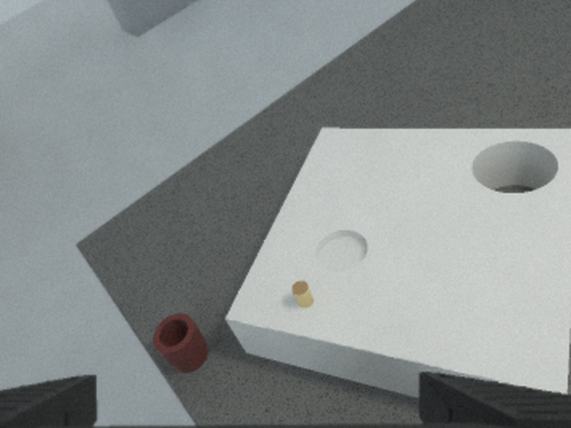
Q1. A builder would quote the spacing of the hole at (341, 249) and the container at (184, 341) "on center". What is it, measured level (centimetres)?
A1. 12.3

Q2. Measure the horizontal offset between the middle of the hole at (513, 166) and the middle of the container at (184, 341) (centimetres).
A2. 24.7

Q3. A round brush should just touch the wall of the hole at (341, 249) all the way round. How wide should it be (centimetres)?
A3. 3.4

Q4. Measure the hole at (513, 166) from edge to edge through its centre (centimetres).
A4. 5.0

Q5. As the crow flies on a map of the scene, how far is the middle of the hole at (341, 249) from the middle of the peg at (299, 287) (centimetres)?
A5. 4.3

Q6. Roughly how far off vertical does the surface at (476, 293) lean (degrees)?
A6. 90

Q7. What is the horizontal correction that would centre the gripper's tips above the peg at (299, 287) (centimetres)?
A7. 12.6

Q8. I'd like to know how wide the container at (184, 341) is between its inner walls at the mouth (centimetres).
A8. 2.1

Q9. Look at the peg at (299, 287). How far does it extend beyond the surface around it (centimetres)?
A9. 1.4

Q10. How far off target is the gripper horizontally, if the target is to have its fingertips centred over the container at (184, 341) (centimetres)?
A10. 16.8

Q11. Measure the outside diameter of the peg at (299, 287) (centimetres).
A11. 1.0

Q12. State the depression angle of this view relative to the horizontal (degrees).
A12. 43

